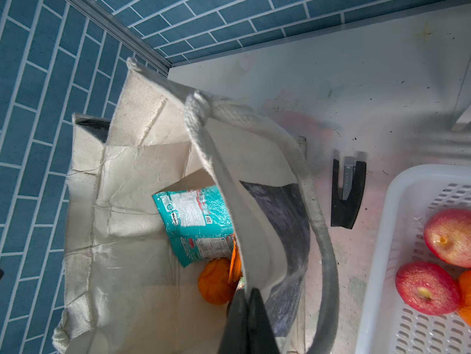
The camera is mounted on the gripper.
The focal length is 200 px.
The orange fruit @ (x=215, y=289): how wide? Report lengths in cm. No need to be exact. 5 cm
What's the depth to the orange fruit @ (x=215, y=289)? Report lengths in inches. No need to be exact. 12 in
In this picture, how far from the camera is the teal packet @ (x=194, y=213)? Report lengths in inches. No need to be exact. 11 in
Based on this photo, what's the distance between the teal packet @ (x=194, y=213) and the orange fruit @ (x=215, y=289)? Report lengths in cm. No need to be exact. 11 cm
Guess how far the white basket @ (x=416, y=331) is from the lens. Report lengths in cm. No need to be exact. 26 cm
